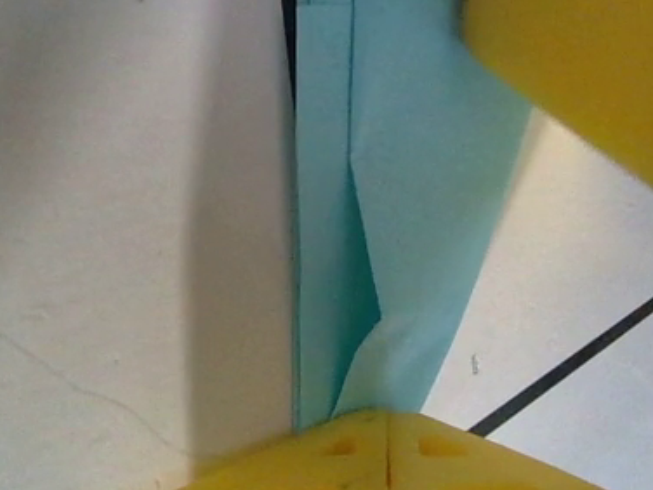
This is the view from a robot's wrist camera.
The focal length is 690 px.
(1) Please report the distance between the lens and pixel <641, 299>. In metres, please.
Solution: Roughly 0.136 m.
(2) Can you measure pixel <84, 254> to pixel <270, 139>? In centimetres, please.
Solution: I'd say 2.2 cm.
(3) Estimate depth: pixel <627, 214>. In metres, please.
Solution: It's about 0.122 m away.
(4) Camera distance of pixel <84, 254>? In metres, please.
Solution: Roughly 0.064 m.
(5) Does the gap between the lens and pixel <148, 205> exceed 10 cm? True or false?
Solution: false
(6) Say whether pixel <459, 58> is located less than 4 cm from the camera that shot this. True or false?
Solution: false
